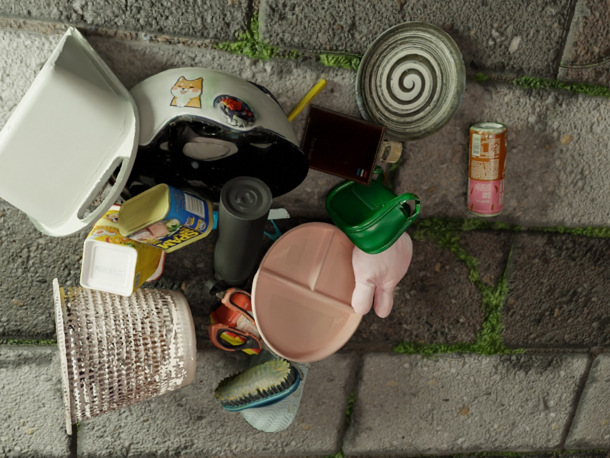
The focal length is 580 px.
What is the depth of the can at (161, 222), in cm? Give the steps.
Edges: (121, 204), (206, 236)
Physical size across the view ≈ 12.2 cm
Size in the image = √((206 − 121)² + (236 − 204)²) = 91 px
Distance = focal length × physical size / size in the image = 580 × 12.2 / 91 = 77.8 cm
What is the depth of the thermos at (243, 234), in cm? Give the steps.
Edges: (249, 176), (233, 286)
Physical size across the view ≈ 16.0 cm
Size in the image = √((249 − 233)² + (286 − 176)²) = 111 px
Distance = focal length × physical size / size in the image = 580 × 16.0 / 111 = 83.6 cm
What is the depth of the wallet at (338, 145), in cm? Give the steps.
Edges: (303, 134), (378, 155)
Physical size across the view ≈ 11.9 cm
Size in the image = √((378 − 303)² + (155 − 134)²) = 78 px
Distance = focal length × physical size / size in the image = 580 × 11.9 / 78 = 88.5 cm
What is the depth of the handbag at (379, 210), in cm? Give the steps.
Edges: (334, 187), (396, 242)
Physical size across the view ≈ 12.9 cm
Size in the image = √((396 − 334)² + (242 − 187)²) = 83 px
Distance = focal length × physical size / size in the image = 580 × 12.9 / 83 = 90.1 cm
